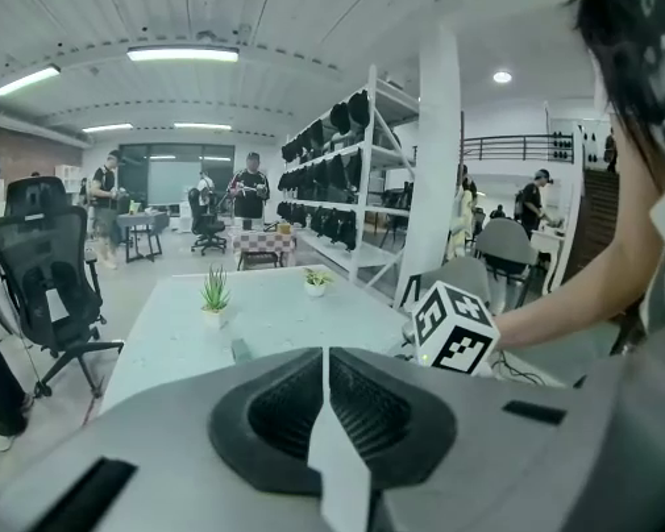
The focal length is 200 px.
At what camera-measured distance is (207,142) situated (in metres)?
3.94

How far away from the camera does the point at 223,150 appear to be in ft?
13.82

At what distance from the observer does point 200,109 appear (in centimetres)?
294.7

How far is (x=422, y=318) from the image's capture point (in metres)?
0.23

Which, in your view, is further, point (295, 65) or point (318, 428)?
point (295, 65)

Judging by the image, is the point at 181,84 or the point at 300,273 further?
the point at 181,84

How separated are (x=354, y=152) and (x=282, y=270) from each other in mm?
1006

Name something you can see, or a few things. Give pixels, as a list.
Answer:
- paper (340, 474)

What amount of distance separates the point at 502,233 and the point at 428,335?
4.869ft

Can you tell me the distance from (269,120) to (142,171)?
3641 mm

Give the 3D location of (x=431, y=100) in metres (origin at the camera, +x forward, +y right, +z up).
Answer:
(1.118, 0.765, 1.219)

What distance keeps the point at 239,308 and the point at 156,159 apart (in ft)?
19.77

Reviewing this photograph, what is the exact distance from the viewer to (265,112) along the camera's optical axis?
11.110 ft

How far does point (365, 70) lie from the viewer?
1953mm

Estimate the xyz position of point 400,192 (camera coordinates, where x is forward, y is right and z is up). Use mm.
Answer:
(1529, 572, 596)

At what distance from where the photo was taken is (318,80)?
201.6cm

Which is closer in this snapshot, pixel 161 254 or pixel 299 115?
pixel 161 254

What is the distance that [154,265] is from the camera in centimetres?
238.5
